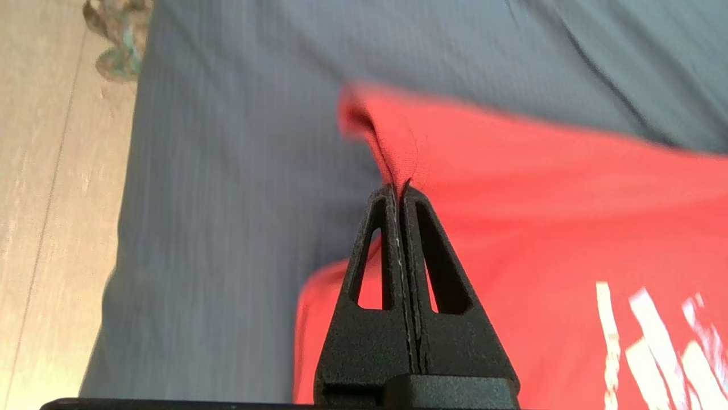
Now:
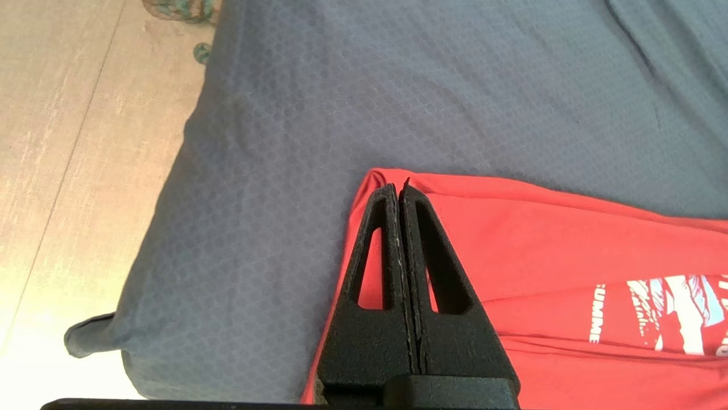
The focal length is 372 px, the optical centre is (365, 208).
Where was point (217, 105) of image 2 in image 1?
[125, 285]
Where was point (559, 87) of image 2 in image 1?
hidden
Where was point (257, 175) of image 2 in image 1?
[177, 378]
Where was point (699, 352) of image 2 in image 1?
out of view
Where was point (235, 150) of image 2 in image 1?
[149, 345]
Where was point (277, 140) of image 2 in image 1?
[197, 329]
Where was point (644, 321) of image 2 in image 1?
out of view
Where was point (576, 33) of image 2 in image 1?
[552, 100]
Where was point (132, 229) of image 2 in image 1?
hidden
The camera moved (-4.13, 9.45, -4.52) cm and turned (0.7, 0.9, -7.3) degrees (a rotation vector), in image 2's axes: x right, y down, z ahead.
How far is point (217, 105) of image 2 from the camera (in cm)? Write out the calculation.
Same point in image 1: (125, 285)
Lens distortion: small
Corrected for the turn = (125, 285) rotated by (-0.7, -0.9, 7.3) degrees = (108, 259)
Shift in y = 259 - 105 = 154 px
Pixels from centre = 259 - 208 = 51 px
Depth = (focal length * move down - pixels from centre * move ahead) / shift = (372 * 9.45 - 51 * (-4.52)) / 154 = (3515.4 - (-230.52)) / 154 = 3745.92 / 154 = 24.3 cm
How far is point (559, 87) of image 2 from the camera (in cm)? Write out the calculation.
Same point in image 1: hidden, so can't triangulate
Estimated depth ≈ 30.9 cm
